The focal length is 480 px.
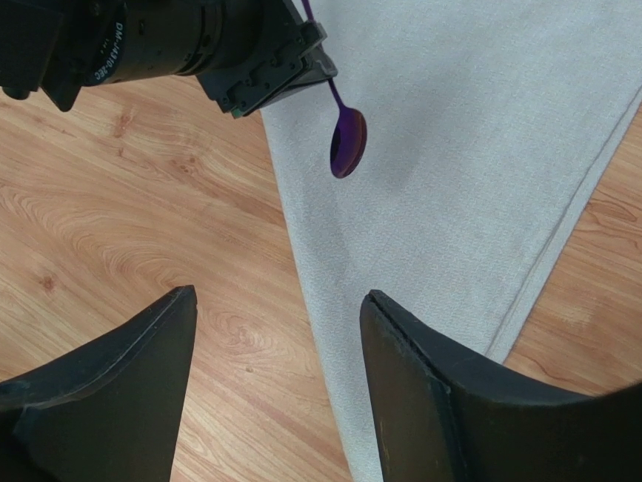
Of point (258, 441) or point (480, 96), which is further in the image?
point (480, 96)

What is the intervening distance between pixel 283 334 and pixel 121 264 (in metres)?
0.17

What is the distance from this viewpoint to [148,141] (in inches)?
17.64

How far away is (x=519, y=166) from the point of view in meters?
0.39

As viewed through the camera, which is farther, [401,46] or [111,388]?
[401,46]

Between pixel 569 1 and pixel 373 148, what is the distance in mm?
204

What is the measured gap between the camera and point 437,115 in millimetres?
408

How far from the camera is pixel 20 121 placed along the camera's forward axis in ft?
1.58

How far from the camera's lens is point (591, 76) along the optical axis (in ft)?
1.30

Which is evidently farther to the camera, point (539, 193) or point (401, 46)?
point (401, 46)

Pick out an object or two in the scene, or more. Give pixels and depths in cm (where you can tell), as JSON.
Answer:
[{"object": "triangle-folded napkin", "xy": [477, 113], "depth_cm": 40.3}, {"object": "purple spoon", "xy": [348, 141]}]

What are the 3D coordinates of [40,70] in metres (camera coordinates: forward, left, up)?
(0.162, 0.101, 0.061)

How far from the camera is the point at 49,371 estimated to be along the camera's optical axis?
0.08 meters

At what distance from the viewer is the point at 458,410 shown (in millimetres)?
68

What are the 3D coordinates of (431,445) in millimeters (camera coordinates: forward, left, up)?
(80, -18, -34)

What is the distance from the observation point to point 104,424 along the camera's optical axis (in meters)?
0.07

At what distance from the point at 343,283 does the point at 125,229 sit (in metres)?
0.21

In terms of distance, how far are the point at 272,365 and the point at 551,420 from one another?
34.1 centimetres
